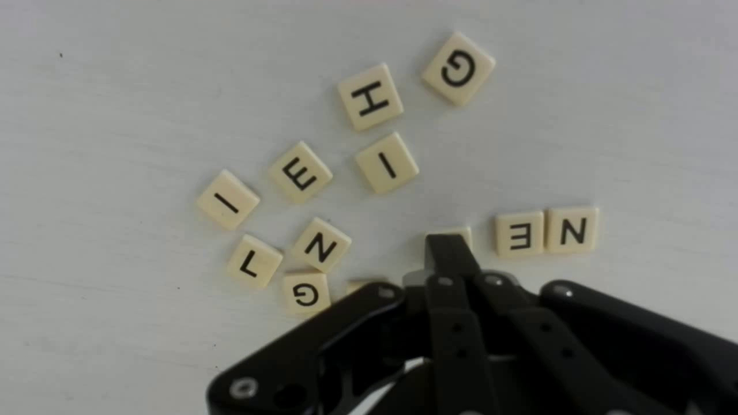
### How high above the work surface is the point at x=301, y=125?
Its height is 0.0 cm.

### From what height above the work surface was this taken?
It's 15.6 cm up.

